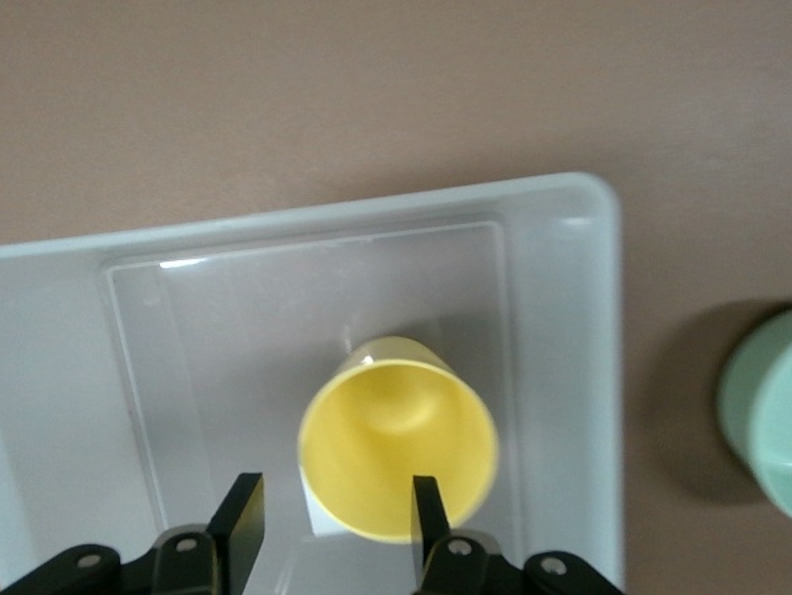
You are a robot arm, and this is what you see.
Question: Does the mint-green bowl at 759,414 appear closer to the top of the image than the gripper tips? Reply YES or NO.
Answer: YES

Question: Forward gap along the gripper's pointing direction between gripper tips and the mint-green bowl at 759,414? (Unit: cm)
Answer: 7.6 cm

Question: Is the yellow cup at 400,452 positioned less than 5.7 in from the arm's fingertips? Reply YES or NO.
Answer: YES

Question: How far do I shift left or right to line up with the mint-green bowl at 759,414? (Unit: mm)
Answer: right 192 mm

